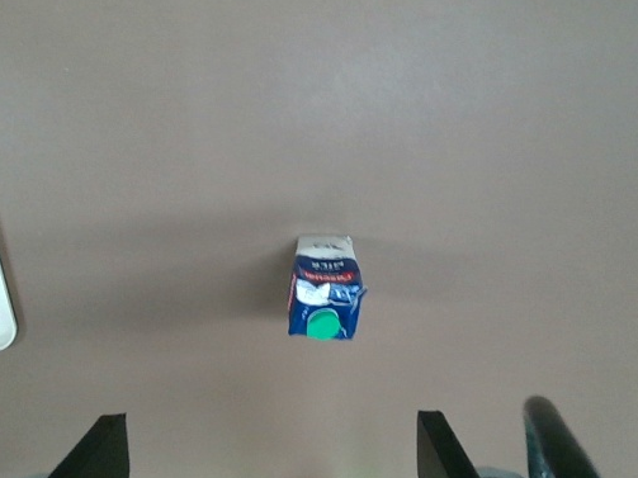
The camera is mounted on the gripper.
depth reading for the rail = No rail visible
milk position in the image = x=325, y=288
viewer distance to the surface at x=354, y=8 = 620mm
